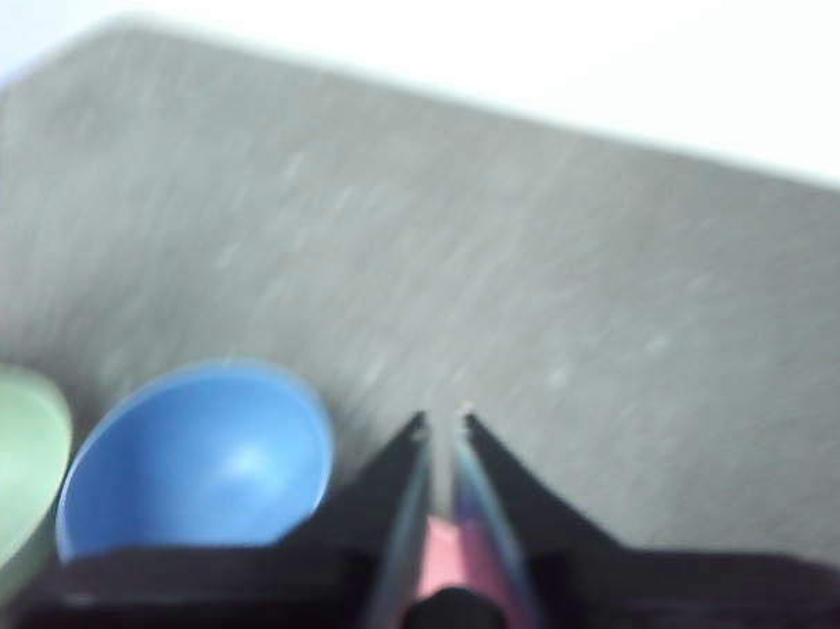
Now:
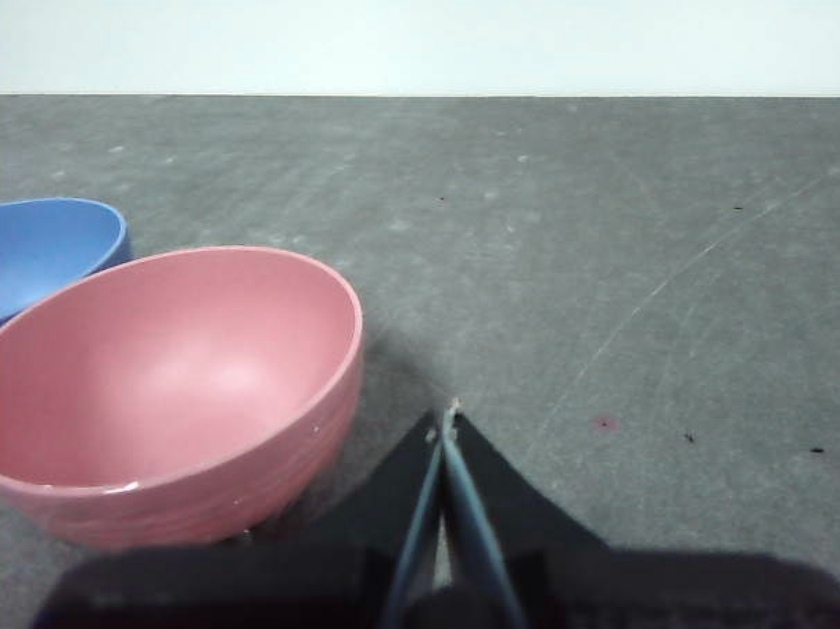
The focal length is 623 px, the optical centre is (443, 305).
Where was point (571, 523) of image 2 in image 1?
on the gripper
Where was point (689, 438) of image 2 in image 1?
out of view
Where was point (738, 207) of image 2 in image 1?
out of view
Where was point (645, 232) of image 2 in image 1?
[819, 454]
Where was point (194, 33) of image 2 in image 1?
[374, 16]
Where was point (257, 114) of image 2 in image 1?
[427, 126]
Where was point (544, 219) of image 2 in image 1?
[714, 401]
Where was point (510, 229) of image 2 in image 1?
[677, 409]
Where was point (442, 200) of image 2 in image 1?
[610, 337]
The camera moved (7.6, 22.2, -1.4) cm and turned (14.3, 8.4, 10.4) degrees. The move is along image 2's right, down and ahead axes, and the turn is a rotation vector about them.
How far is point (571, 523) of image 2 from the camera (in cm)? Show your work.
Match in image 1: it moves with the camera, so can't triangulate
Estimated depth ≈ 8.7 cm
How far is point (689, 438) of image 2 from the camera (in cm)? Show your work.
Match in image 1: out of view, so can't triangulate
Estimated depth ≈ 28.7 cm
